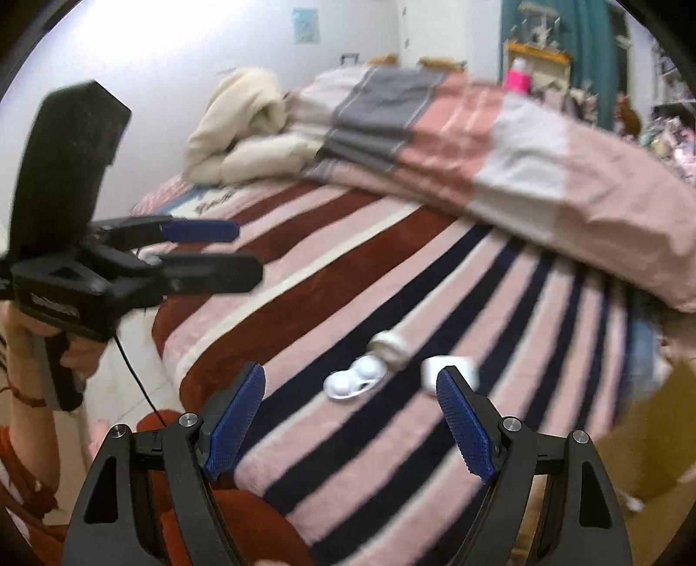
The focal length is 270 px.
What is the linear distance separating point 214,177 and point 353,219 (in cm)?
44.4

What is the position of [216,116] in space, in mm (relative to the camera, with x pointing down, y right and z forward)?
(-471, -340, 521)

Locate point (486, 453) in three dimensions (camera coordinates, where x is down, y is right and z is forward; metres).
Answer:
(0.046, 0.041, 0.062)

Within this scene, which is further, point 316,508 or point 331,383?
point 331,383

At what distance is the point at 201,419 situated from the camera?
70 mm

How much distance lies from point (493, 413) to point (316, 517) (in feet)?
0.621

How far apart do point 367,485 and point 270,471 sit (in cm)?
8.8

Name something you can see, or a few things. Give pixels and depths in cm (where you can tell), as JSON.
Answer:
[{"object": "striped blanket", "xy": [392, 269], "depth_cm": 37.1}, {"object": "white earbud case", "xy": [433, 372]}, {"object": "white double-cup case", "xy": [355, 379], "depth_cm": 25.2}, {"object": "tape roll", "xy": [388, 346], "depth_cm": 25.3}]

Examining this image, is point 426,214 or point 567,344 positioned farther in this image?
point 426,214

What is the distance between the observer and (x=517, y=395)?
0.749ft

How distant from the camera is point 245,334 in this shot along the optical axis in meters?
0.305

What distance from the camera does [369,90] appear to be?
1.649 feet

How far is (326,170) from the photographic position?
55.4 cm

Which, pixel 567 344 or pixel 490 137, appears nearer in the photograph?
pixel 567 344

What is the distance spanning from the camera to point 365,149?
19.72 inches

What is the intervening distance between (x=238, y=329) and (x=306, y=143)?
17.99 inches

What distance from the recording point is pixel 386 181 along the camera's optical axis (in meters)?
0.506

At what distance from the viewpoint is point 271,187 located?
58.7 centimetres
